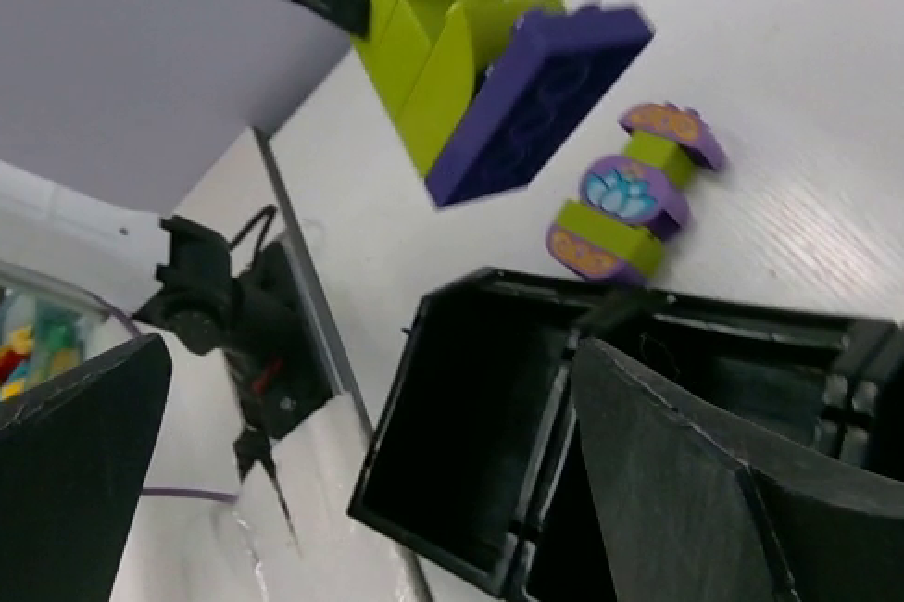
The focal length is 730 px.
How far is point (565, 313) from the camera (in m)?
0.436
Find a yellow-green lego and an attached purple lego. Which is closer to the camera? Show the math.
Yellow-green lego: at (652, 150), depth ≈ 43.8 cm
Attached purple lego: at (562, 60), depth ≈ 15.1 cm
Compare the depths: 15.1 < 43.8
Answer: attached purple lego
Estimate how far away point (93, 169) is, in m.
0.838
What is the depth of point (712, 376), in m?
0.391
